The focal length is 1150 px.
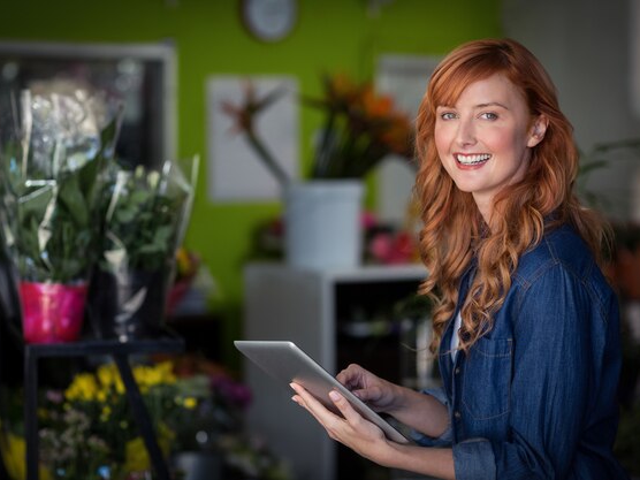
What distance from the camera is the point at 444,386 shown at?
66.5 inches

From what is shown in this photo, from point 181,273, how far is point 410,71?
4.29 m

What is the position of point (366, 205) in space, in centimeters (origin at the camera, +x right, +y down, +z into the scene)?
(28, -20, 680)

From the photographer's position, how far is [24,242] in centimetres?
192

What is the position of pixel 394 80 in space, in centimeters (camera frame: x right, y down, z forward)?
(45, -97, 694)

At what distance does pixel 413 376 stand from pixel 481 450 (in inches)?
95.8

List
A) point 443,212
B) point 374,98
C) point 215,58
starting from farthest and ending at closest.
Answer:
point 215,58
point 374,98
point 443,212

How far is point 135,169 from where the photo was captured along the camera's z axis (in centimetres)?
214

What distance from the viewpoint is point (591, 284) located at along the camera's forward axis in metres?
1.51

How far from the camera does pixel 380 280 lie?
4341 millimetres

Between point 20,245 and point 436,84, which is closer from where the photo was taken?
point 436,84

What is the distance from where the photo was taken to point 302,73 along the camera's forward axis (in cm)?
659

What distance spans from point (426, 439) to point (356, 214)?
2.41 m

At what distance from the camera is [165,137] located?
246 inches

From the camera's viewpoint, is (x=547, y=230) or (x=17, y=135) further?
(x=17, y=135)

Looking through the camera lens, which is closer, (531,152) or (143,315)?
(531,152)

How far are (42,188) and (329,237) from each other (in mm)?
2344

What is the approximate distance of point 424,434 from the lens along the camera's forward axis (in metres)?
1.83

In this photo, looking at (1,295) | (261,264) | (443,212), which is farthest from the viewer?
(261,264)

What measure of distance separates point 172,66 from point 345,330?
2.51m

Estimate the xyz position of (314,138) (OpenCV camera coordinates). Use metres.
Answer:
(-0.03, -0.59, 6.66)

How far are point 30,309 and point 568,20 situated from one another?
18.1ft

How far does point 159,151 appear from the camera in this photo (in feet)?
20.6
